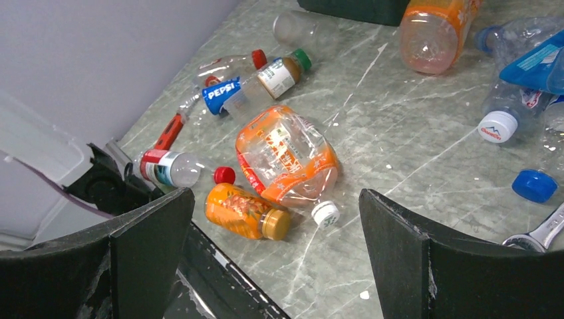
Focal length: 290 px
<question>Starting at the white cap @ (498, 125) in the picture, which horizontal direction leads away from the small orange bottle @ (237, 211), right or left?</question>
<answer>right</answer>
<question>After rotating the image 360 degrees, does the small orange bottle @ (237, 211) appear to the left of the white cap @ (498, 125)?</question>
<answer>yes</answer>
